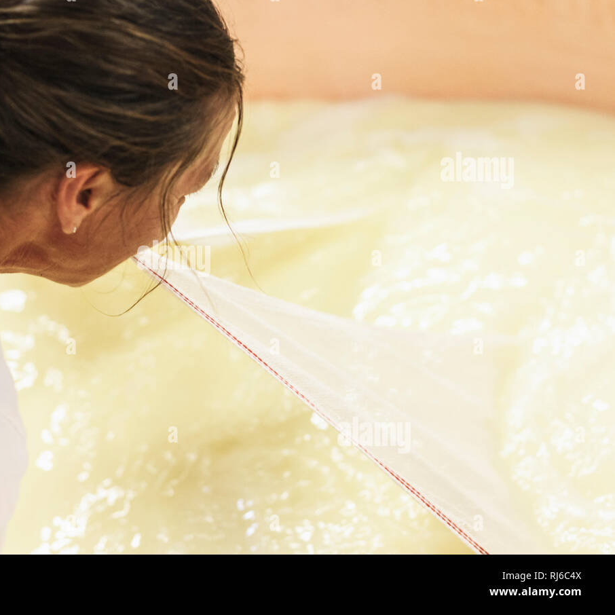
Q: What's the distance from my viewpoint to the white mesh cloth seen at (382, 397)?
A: Around 1.32 meters
